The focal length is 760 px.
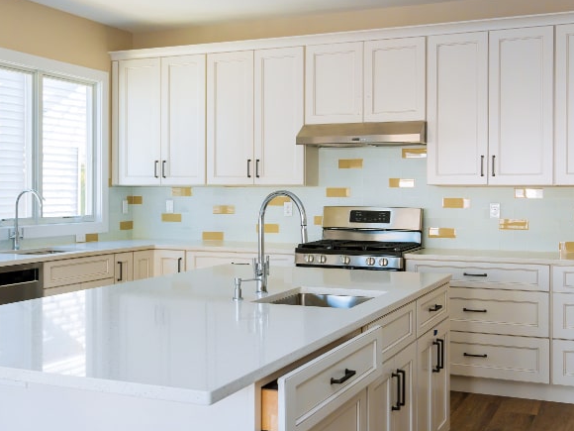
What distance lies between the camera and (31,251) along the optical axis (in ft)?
16.1

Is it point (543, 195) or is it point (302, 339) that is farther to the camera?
point (543, 195)

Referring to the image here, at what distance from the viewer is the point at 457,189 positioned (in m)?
5.23

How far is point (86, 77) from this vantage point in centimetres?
565

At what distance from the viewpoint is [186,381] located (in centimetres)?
154

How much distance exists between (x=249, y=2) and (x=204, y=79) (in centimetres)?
72

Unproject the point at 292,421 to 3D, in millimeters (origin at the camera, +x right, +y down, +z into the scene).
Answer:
(12, 471, 1741)

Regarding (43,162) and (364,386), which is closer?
(364,386)

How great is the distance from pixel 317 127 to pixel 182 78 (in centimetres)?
116

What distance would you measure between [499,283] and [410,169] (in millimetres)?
1121

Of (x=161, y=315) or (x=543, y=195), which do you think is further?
(x=543, y=195)

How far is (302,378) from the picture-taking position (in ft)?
5.90

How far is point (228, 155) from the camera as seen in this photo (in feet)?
18.3

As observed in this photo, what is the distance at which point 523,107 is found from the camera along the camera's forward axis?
15.6 feet

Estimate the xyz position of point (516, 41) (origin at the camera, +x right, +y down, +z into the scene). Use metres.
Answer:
(1.41, -1.07, 4.76)

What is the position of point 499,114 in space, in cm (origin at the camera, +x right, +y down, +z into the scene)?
(132, -63, 481)

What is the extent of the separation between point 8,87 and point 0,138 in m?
0.35

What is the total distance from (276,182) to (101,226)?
1.46 metres

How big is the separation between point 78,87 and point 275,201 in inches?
67.2

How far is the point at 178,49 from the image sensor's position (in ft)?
18.6

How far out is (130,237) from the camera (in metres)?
6.25
